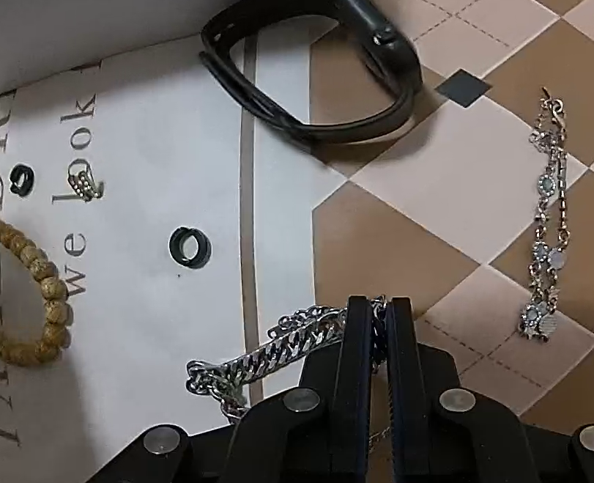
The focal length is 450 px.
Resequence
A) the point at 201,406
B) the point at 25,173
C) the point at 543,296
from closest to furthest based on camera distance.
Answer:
1. the point at 543,296
2. the point at 201,406
3. the point at 25,173

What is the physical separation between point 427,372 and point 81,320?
5.40 inches

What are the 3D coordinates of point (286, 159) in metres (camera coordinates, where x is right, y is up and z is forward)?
(-0.004, 0.027, 0.151)

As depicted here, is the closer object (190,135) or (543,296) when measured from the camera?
(543,296)

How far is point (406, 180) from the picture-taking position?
0.467ft

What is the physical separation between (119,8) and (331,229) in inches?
4.27

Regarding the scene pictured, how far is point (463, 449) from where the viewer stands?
65mm

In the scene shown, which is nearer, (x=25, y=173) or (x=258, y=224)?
(x=258, y=224)

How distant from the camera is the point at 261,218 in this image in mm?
152

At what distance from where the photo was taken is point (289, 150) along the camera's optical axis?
0.496 ft

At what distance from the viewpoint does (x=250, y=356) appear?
14.9 cm

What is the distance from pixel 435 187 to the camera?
14.0 centimetres

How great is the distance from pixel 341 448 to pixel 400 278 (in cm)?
7.9

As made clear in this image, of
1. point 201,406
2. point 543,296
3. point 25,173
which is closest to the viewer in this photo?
point 543,296

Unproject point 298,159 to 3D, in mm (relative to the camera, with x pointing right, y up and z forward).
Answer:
(0, 27, 150)

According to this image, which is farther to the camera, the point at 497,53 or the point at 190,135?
the point at 190,135

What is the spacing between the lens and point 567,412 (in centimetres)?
12.6

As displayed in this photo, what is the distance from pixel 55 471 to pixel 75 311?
0.261ft

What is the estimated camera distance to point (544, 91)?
0.134 meters

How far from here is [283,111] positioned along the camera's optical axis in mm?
140

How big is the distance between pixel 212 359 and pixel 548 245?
0.392 ft

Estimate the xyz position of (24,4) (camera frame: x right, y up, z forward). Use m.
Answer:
(-0.099, 0.076, 0.120)

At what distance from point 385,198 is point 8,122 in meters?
0.179
